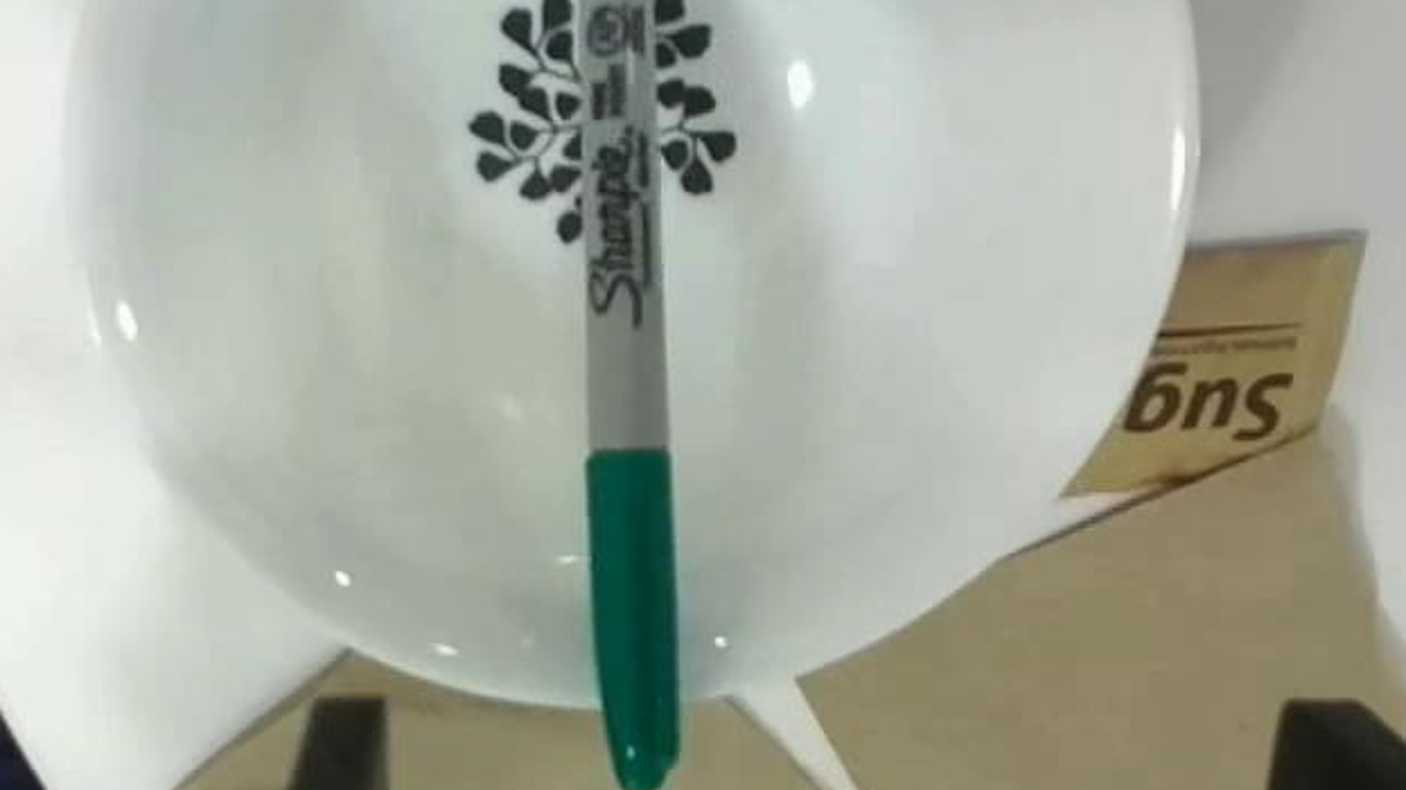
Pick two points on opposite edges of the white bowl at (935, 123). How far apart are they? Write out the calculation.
Actual size ≈ 14.6 cm
Opposite edges: (80, 231), (1181, 231)
Apparent size = 1181 − 80 = 1101 px
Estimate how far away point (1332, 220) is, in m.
0.289
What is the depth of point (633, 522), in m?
0.243
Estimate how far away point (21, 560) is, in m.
0.314
